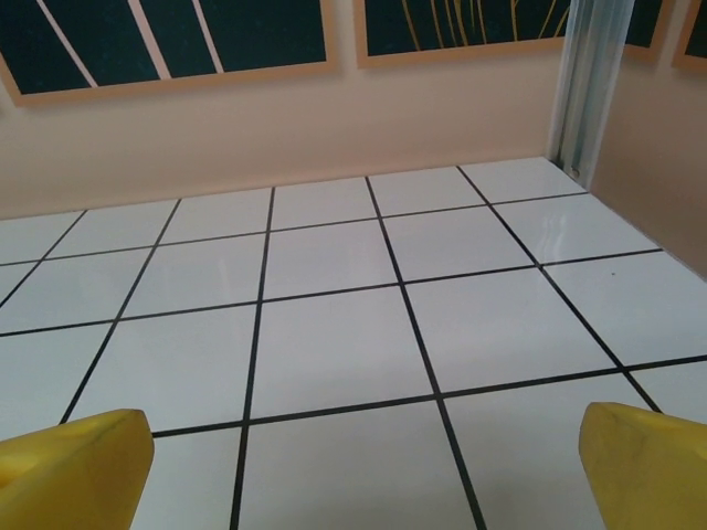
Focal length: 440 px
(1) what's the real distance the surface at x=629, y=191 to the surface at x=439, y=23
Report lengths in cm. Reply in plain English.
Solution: Between the surface at x=629, y=191 and the surface at x=439, y=23, the distance is 25.5 centimeters.
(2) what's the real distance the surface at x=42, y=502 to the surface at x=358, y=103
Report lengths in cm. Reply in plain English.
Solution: Between the surface at x=42, y=502 and the surface at x=358, y=103, the distance is 46.5 centimeters.
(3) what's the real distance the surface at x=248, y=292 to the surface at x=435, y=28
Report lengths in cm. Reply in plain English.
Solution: Between the surface at x=248, y=292 and the surface at x=435, y=28, the distance is 33.1 centimeters.
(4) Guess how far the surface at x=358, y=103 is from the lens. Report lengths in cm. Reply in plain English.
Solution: In this image, the depth of the surface at x=358, y=103 is roughly 47.3 centimeters.
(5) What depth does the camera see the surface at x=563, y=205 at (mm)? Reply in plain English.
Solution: The estimated depth of the surface at x=563, y=205 from the camera is 383 millimeters.
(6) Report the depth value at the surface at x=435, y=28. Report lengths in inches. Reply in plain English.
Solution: The distance from the camera to the surface at x=435, y=28 is 17.3 inches.
